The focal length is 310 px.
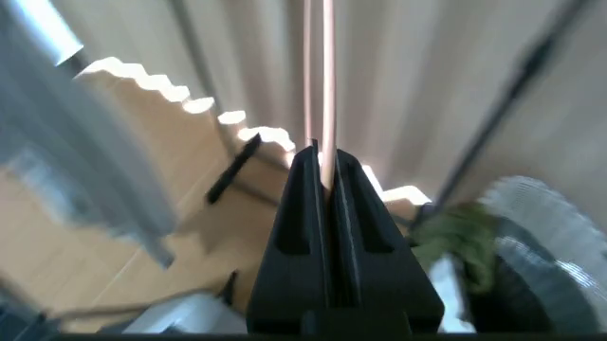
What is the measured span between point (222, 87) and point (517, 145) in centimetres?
94.8

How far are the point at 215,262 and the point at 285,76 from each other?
2.187 feet

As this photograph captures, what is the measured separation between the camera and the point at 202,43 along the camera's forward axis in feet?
3.183

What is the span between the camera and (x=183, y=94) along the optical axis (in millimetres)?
1321

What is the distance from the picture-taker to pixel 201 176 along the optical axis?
1.229m

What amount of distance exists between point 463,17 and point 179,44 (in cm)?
88.5

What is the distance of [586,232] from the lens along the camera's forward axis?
2.009 feet

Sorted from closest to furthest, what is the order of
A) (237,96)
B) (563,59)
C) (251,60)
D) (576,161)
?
(563,59) → (576,161) → (251,60) → (237,96)

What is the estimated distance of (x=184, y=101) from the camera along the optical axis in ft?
4.590

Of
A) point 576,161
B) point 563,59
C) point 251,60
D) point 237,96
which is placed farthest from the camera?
point 237,96

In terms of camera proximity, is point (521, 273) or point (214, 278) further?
point (214, 278)

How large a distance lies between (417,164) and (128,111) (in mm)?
1306

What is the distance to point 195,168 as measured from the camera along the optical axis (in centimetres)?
125.2

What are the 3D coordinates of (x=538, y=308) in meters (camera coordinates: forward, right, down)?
(0.770, 0.594, 0.345)

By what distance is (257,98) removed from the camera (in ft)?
3.650

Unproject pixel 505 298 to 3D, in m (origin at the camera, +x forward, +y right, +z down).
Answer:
(0.864, 0.574, 0.359)

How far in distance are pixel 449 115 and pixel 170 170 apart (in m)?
1.040

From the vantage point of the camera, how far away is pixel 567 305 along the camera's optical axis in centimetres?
67.7

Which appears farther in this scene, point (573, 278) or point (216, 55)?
point (216, 55)

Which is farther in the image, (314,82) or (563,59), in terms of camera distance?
(314,82)

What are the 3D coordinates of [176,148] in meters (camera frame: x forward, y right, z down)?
(1.311, -0.539, -0.102)

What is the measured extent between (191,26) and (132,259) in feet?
2.703

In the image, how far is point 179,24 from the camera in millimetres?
987
